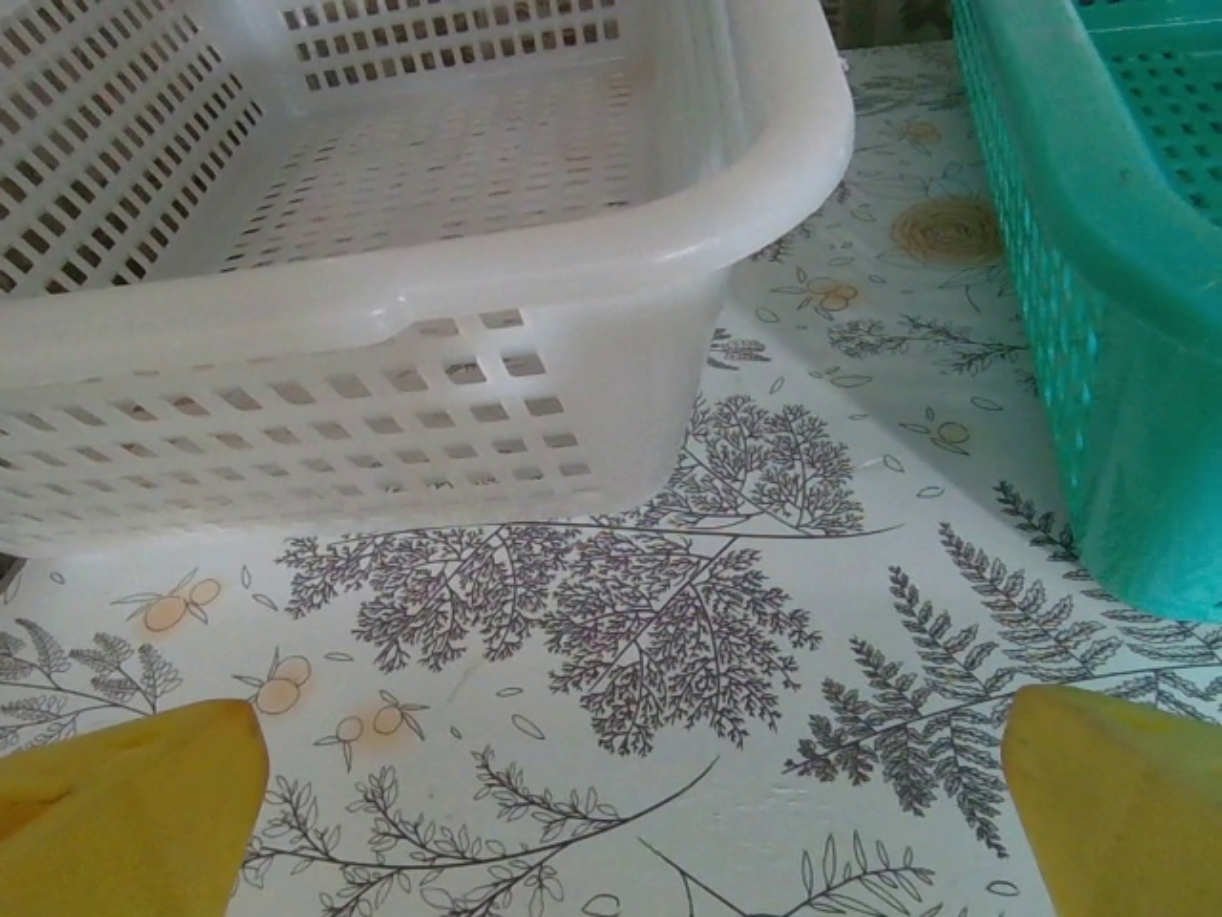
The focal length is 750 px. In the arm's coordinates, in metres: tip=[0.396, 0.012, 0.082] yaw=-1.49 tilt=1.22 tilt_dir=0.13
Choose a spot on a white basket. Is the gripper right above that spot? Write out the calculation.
White basket: at (478, 268)
Where the gripper would land: (679, 872)
Gap right in the picture ~ -0.012 m
Gap up in the picture ~ 0.042 m
Picture right, in the arm's axes = (cos(yaw), sin(yaw)) = (cos(-1.49), sin(-1.49)) = (0.081, -0.997)
Picture up, in the arm's axes = (-sin(yaw), cos(yaw)) = (0.997, 0.081)
Move = gap right * picture right + gap up * picture up = -0.012 * (0.081, -0.997) + 0.042 * (0.997, 0.081) = (0.041, 0.015) m
New position = tip + move = (0.396, 0.012) + (0.041, 0.015) = (0.437, 0.027) m
Length of the move = sqrt(0.041**2 + 0.015**2) = 0.044 m
Lined up (within 0.02 m)? 0.044 >= 0.02, so no
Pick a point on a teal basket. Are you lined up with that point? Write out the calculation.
Teal basket: at (1106, 287)
Where the gripper would land: (679, 872)
Gap right in the picture ~ 0.057 m
Gap up in the picture ~ 0.027 m
Picture right, in the arm's axes = (cos(yaw), sin(yaw)) = (cos(-1.49), sin(-1.49)) = (0.081, -0.997)
Picture up, in the arm's axes = (-sin(yaw), cos(yaw)) = (0.997, 0.081)
Move = gap right * picture right + gap up * picture up = 0.057 * (0.081, -0.997) + 0.027 * (0.997, 0.081) = (0.032, -0.055) m
New position = tip + move = (0.396, 0.012) + (0.032, -0.055) = (0.428, -0.043) m
Length of the move = sqrt(0.032**2 + (-0.055)**2) = 0.064 m
Lined up (within 0.02 m)? 0.064 >= 0.02, so no
